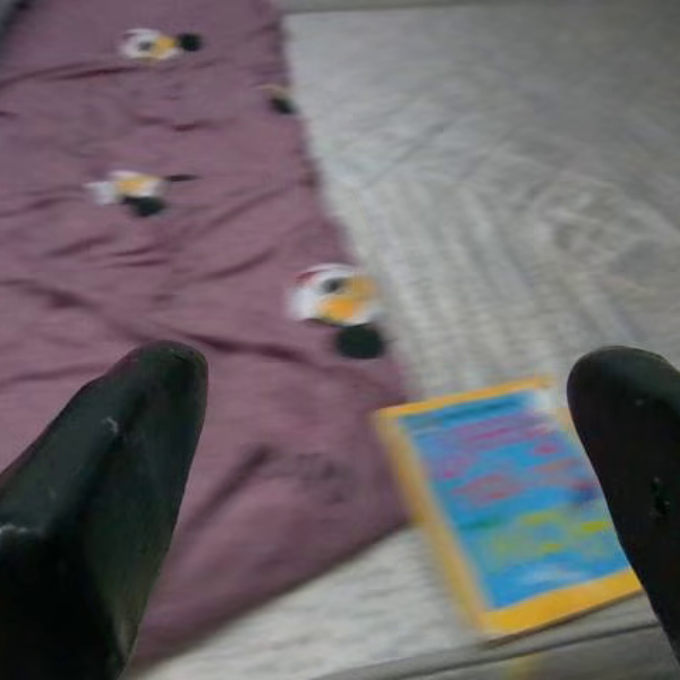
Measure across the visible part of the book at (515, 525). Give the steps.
Physical size ≈ 18.2 cm
Opposite edges: (461, 394), (555, 620)
Apparent size = √((555 - 461)² + (620 - 394)²) = 245 px
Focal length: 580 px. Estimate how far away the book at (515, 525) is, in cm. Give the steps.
Depth = focal length · physical size / apparent size = 580 · 18.2 / 245 = 43.1 cm
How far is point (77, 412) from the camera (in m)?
0.07
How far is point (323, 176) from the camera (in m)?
0.76
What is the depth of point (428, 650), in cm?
34.6
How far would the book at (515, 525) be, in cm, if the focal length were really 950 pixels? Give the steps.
Depth = focal length · physical size / apparent size = 950 · 18.2 / 245 = 70.6 cm
